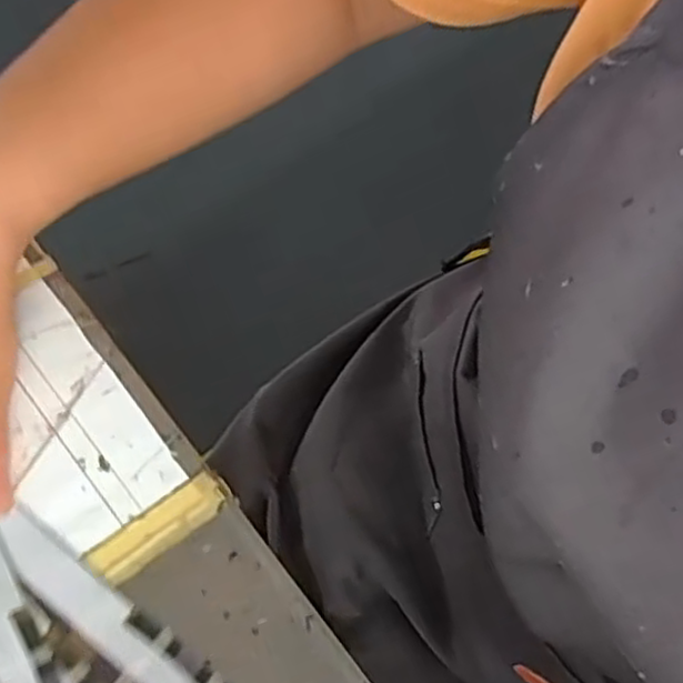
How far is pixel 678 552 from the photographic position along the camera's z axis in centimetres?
20.7

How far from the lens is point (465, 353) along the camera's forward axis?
41.9cm

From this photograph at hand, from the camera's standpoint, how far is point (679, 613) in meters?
0.206

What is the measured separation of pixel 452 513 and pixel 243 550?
0.463 ft

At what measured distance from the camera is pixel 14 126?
306mm

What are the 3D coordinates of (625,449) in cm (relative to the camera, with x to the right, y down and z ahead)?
(8.2, 3.3, 22.1)

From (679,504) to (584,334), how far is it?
0.055 metres

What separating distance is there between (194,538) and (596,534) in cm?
15.4

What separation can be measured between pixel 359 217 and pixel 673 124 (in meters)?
0.566

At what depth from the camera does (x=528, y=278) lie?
252 mm

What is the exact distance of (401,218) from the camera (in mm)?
783

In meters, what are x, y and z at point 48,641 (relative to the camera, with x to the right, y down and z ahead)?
(-0.110, 0.113, 0.271)

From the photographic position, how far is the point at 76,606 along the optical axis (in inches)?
11.06

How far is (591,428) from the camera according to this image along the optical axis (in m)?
0.230

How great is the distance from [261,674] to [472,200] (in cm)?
59.8

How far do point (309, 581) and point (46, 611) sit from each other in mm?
206

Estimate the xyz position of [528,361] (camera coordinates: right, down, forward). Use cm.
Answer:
(5.8, 0.8, 24.3)

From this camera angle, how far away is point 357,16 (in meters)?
0.380
